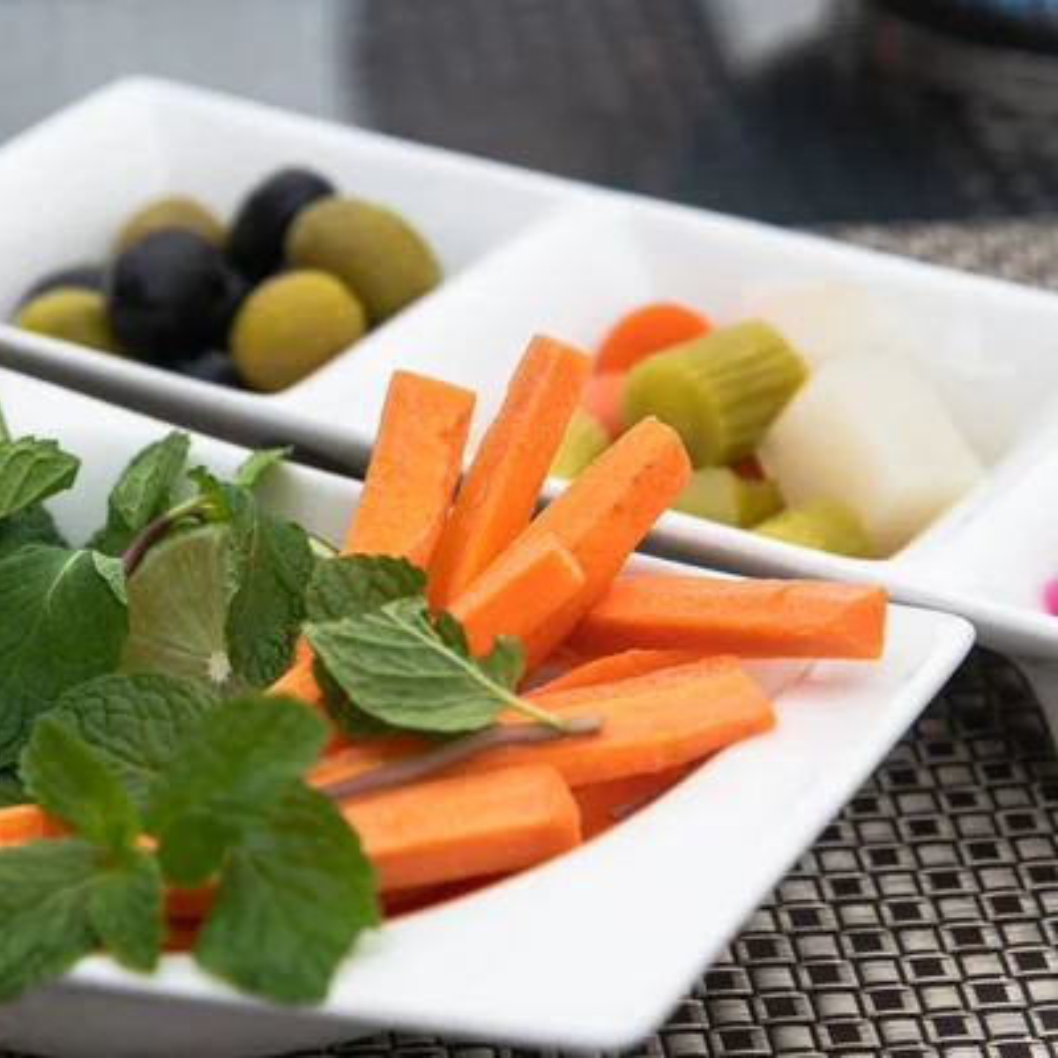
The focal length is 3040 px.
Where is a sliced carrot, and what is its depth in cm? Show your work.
Pixel: (622, 739)
Edges: (310, 776), (765, 702)
Span in the image = √((765 - 310)² + (776 - 702)²) = 461 px
True span ≈ 6.3 cm
Depth = focal length × true span / span in the image = 3040 × 6.3 / 461 = 41.5 cm
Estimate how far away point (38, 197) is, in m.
0.614
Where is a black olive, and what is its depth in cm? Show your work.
Pixel: (173, 294)
Edges: (144, 355), (202, 236)
Span in the image = √((202 - 144)² + (355 - 236)²) = 132 px
True span ≈ 2.5 cm
Depth = focal length × true span / span in the image = 3040 × 2.5 / 132 = 57.6 cm
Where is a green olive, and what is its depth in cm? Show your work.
Pixel: (292, 329)
Edges: (236, 366), (350, 292)
Span in the image = √((350 - 236)² + (366 - 292)²) = 136 px
True span ≈ 2.5 cm
Depth = focal length × true span / span in the image = 3040 × 2.5 / 136 = 55.9 cm
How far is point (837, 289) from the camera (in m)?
0.561
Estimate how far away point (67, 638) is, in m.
0.437
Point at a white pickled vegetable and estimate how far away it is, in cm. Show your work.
Pixel: (871, 448)
Edges: (784, 411), (969, 488)
Span in the image = √((969 - 784)² + (488 - 411)²) = 200 px
True span ≈ 3.5 cm
Depth = focal length × true span / span in the image = 3040 × 3.5 / 200 = 53.2 cm
